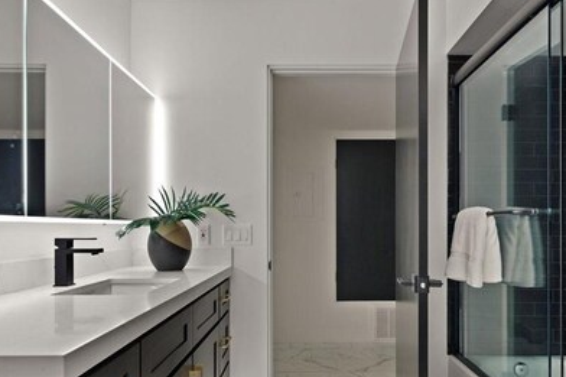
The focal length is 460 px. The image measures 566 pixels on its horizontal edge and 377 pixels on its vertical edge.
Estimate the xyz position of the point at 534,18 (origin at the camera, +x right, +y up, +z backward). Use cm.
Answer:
(103, 69, -192)

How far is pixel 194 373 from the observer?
1629mm

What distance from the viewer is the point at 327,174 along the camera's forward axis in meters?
4.39

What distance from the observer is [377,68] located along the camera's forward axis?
2671mm

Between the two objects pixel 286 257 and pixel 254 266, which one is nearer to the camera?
pixel 254 266

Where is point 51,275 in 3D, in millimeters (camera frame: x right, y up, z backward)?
(-890, -339, -1810)

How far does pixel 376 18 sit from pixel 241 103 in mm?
886

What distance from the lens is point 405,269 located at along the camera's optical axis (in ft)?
6.84

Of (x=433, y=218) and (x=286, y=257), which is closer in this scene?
(x=433, y=218)

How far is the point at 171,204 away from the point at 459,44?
5.85 ft

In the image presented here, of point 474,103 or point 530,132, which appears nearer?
point 530,132

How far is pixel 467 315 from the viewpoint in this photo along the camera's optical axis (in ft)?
7.88

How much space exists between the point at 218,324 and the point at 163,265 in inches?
15.5

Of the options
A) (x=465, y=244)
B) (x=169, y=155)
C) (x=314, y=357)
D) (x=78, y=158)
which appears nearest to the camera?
(x=78, y=158)

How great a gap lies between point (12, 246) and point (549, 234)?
82.3 inches

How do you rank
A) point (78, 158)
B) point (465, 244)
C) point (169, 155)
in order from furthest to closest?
point (169, 155), point (465, 244), point (78, 158)

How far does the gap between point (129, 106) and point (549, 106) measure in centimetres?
194

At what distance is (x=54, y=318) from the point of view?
3.58ft

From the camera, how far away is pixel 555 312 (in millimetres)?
2023

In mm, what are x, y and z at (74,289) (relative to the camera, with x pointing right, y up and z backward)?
(-754, -371, -1694)

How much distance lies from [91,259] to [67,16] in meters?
1.01

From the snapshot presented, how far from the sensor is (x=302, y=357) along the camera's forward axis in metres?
3.84

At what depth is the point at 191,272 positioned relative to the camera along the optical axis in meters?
2.22
